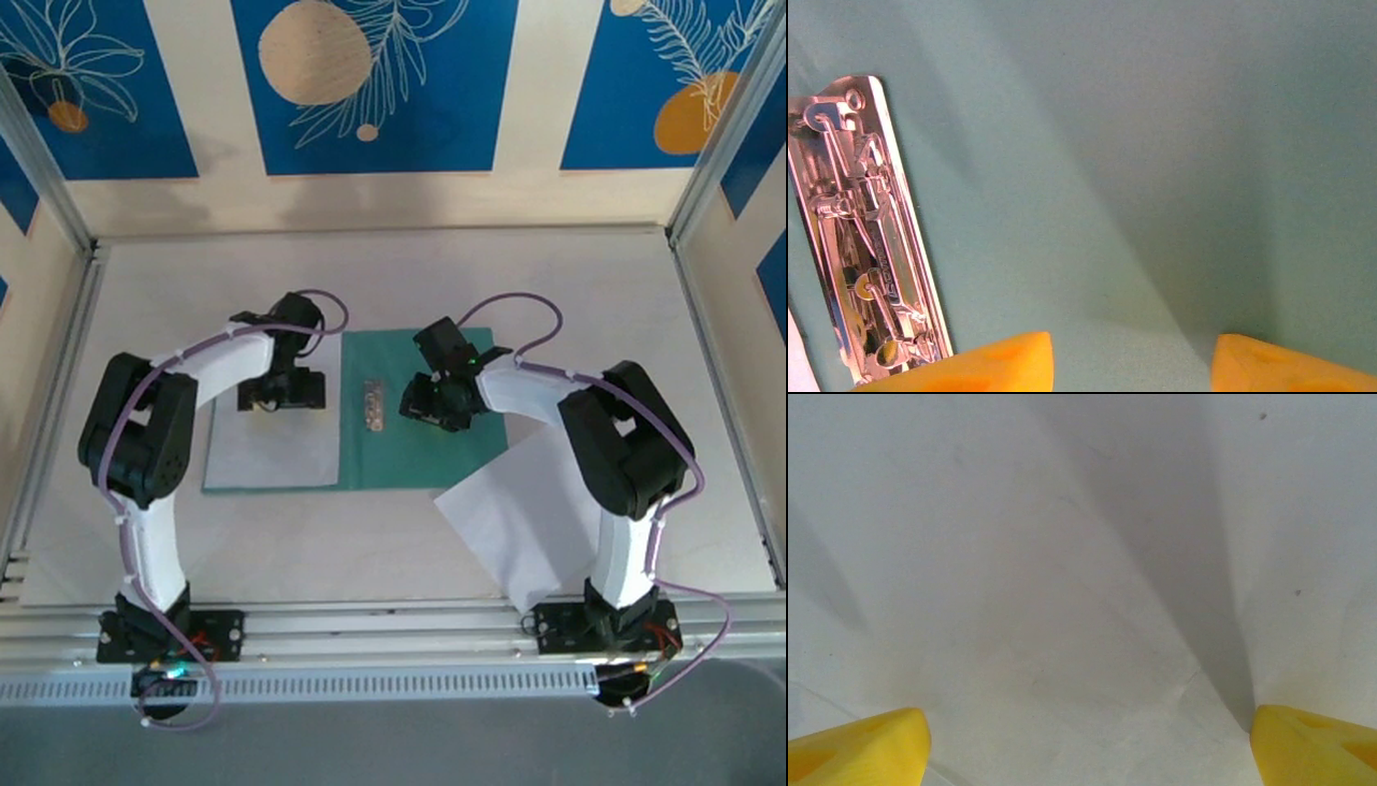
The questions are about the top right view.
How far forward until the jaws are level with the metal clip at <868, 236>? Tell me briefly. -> 0.032m in the pointing direction.
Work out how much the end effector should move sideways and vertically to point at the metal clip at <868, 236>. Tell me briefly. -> 0.075m to the left and 0.011m up.
